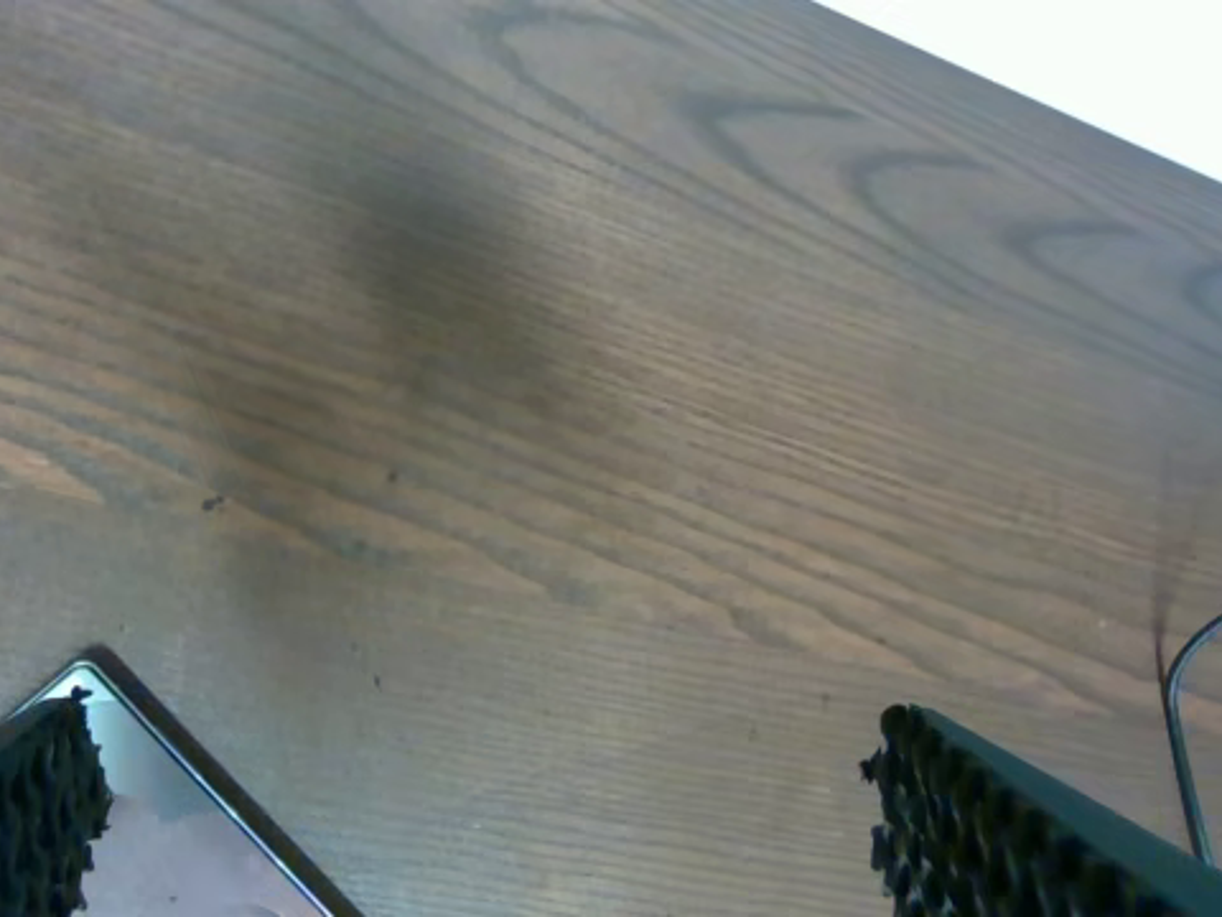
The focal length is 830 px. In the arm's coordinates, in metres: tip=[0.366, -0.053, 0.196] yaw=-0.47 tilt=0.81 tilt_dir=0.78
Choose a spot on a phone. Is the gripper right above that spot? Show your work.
Phone: pixel (194, 857)
Going straight down, the gripper lands at: (313, 724)
Error right in the image: about -0.033 m
Error up in the image: about -0.040 m
Image right, in the arm's axes = (cos(yaw), sin(yaw)) = (cos(-0.47), sin(-0.47)) = (0.892, -0.453)
Image up, in the arm's axes = (-sin(yaw), cos(yaw)) = (0.453, 0.892)
Move = error right * image right + error up * image up = -0.033 * (0.892, -0.453) + (-0.040) * (0.453, 0.892) = (-0.048, -0.021) m
Goal = tip + move = (0.366, -0.053) + (-0.048, -0.021) = (0.318, -0.074) m
Distance to move = sqrt((-0.048)^2 + (-0.021)^2) = 0.052 m
Lined up (within 0.02 m)? 0.052 >= 0.02, so no
